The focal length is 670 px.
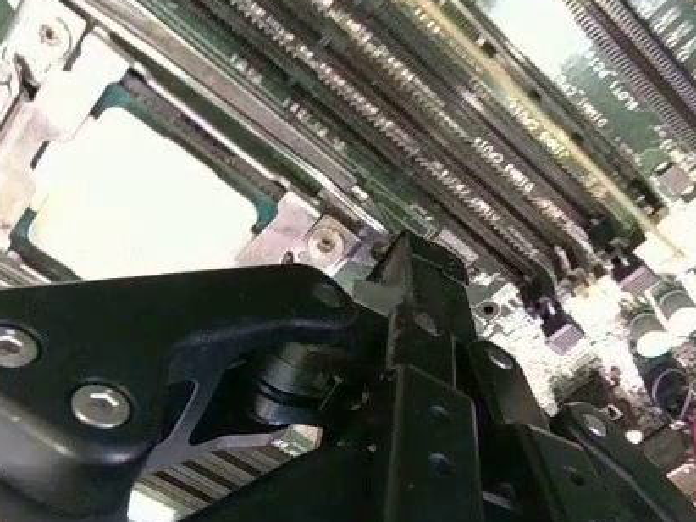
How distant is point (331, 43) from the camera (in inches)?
5.41

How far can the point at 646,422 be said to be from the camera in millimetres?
183

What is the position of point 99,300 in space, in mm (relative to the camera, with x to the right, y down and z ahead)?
(-32, 5, 88)

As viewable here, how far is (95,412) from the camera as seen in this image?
2.84 inches

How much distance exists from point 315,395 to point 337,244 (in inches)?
2.11

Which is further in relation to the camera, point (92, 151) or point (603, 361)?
point (603, 361)

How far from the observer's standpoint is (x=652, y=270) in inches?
5.64

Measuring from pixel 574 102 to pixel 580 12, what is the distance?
0.060 feet

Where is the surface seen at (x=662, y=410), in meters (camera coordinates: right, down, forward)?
(0.080, 0.038, 0.165)

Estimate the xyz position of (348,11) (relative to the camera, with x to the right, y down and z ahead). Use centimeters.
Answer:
(0.0, -4.8, 13.4)

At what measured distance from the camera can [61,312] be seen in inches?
3.28

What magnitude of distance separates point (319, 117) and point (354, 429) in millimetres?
72

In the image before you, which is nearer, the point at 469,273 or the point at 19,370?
the point at 19,370

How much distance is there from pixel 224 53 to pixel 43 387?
8.8 cm

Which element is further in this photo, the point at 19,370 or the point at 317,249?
the point at 317,249

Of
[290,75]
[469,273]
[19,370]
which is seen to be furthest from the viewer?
[469,273]

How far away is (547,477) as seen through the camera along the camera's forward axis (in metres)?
0.089

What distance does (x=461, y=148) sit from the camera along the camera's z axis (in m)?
0.148

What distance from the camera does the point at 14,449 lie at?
2.70 inches

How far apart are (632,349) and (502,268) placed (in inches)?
1.80

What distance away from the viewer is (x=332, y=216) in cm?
15.6

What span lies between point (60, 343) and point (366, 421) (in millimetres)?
43

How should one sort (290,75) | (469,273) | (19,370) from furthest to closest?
1. (469,273)
2. (290,75)
3. (19,370)
